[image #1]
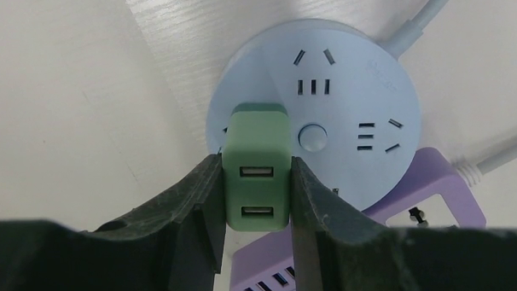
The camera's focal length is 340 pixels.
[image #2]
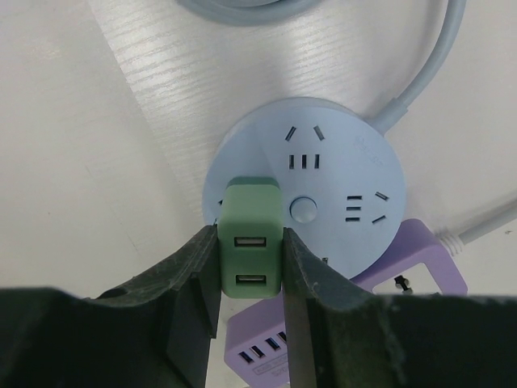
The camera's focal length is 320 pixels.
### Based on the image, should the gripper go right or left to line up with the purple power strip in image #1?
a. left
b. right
b

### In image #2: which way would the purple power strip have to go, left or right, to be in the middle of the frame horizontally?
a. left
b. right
a

